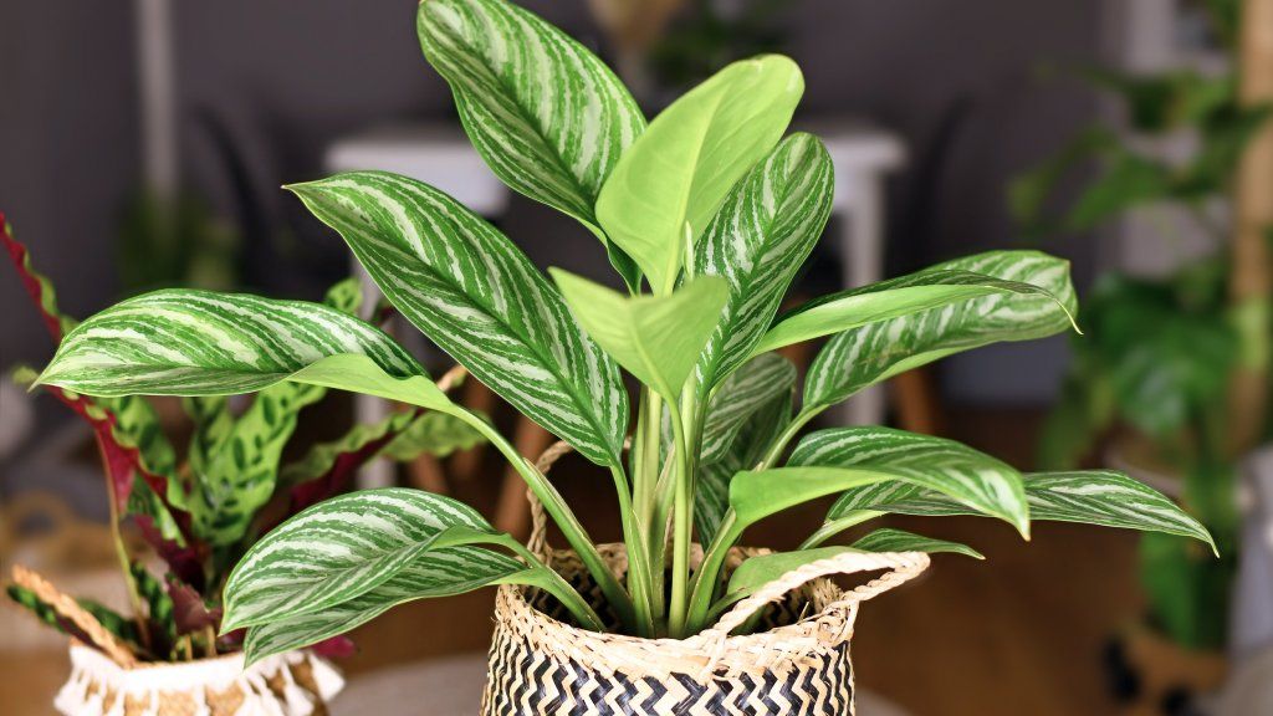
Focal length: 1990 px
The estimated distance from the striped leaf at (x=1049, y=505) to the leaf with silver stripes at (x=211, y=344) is 39.9 centimetres.
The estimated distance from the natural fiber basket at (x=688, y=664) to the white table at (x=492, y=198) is 262.9 centimetres.
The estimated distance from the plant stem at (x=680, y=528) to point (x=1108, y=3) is 375.2 centimetres.
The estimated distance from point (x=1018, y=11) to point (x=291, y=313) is 376.2 centimetres.
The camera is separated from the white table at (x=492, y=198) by 350.2 centimetres.
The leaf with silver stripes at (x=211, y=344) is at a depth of 93.3 centimetres.
